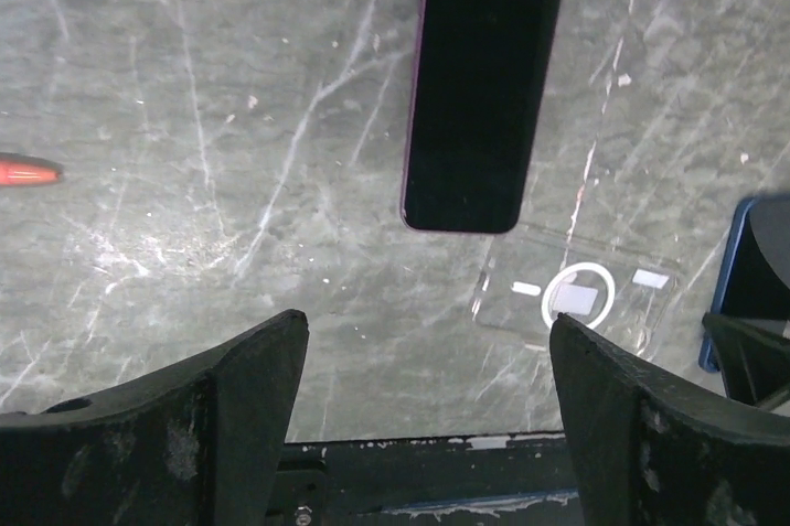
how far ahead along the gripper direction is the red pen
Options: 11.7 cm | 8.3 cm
8.3 cm
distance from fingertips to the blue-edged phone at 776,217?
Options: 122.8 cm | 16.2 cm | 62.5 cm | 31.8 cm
31.8 cm
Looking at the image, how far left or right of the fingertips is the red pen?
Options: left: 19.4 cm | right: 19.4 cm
left: 19.4 cm
